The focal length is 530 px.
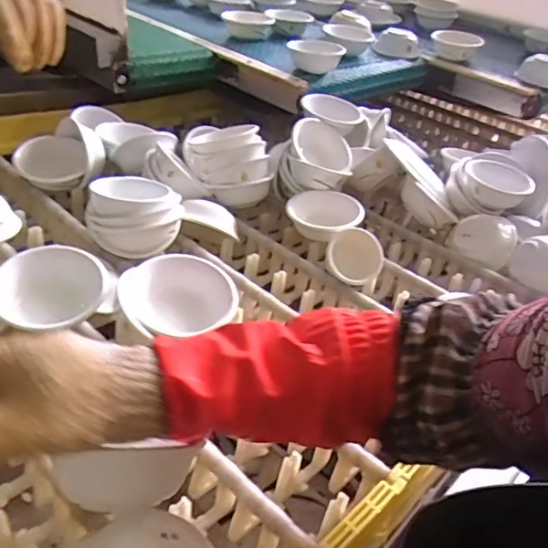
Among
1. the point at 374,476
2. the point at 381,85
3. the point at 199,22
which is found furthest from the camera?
the point at 199,22

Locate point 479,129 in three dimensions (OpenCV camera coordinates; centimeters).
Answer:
(51.9, -36.5, 130.3)

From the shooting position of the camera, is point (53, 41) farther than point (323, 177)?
No

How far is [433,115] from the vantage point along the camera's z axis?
1.330m

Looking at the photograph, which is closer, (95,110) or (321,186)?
(321,186)

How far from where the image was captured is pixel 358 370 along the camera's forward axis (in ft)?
1.213

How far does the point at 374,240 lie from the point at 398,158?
21.3cm

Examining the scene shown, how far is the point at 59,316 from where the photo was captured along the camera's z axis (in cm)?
58.7

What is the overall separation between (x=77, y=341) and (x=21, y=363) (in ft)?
0.133

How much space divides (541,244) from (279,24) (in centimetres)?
74.9

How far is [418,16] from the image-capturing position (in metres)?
1.293

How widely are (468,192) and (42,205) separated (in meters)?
0.664

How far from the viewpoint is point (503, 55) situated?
1183mm

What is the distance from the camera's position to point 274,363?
1.193 feet

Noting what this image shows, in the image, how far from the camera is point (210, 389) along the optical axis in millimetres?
347

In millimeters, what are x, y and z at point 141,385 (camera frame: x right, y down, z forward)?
(-84, 71, 342)

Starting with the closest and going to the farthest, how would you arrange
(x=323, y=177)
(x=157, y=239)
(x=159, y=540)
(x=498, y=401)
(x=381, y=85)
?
(x=498, y=401)
(x=159, y=540)
(x=157, y=239)
(x=323, y=177)
(x=381, y=85)

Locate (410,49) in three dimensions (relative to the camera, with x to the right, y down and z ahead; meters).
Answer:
(0.297, -0.487, 1.130)

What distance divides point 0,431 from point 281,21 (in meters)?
1.083

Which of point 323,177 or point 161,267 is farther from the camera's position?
point 323,177

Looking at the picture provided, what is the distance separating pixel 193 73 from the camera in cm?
104.9

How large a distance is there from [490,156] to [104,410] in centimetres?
77.6

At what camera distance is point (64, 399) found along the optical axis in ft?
1.037
